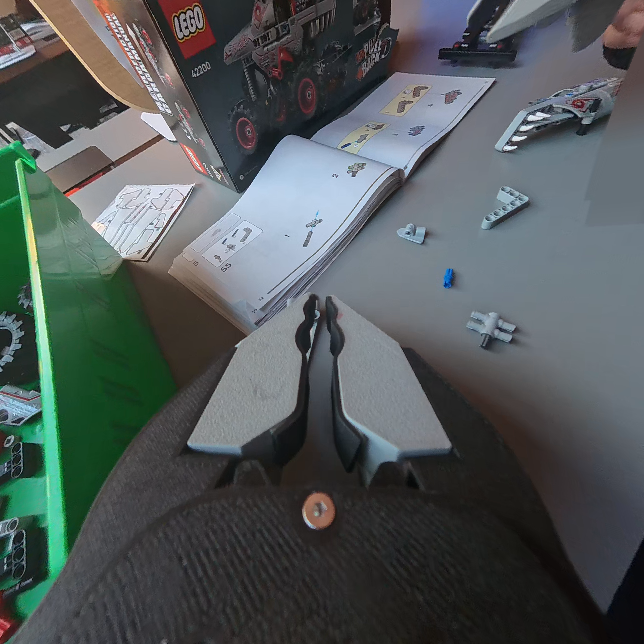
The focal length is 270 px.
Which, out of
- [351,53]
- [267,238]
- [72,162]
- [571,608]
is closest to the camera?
[571,608]

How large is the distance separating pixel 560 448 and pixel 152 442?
6.97 inches

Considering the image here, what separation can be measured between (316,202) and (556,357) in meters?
0.208

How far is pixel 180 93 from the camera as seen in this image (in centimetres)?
22.1

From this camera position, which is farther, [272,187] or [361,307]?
[272,187]

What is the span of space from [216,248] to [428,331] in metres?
0.196

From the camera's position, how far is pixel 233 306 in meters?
0.207

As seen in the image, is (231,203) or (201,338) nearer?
(201,338)

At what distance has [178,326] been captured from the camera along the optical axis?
21.7 cm

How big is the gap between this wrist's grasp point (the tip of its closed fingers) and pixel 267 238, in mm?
116

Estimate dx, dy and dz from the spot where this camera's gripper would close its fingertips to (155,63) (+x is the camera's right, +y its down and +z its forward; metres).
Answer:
(-0.132, -0.190, 0.062)

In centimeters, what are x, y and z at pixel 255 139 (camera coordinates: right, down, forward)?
(-6.7, -18.3, 27.1)

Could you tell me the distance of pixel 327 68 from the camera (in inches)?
11.30

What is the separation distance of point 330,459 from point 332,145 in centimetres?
29.9

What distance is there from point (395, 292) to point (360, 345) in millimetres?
111

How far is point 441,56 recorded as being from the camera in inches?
13.22

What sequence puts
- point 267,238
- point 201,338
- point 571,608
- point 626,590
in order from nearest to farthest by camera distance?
1. point 571,608
2. point 626,590
3. point 201,338
4. point 267,238

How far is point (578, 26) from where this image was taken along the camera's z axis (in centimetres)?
16.2

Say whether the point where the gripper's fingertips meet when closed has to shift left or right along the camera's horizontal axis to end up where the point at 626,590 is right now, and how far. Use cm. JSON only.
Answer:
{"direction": "right", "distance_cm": 12.2}

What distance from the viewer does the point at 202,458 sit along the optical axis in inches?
2.45

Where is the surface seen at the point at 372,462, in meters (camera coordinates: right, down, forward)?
(0.013, 0.036, 0.070)

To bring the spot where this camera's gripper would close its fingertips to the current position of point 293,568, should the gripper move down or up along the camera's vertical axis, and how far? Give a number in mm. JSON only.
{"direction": "down", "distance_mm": 54}

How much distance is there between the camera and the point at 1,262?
0.721 feet

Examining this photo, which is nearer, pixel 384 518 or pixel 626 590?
pixel 384 518

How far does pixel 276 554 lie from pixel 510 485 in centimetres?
4.9

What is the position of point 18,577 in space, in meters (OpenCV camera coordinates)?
(-0.158, 0.133, 0.141)

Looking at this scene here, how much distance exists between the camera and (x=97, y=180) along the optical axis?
36.5 centimetres
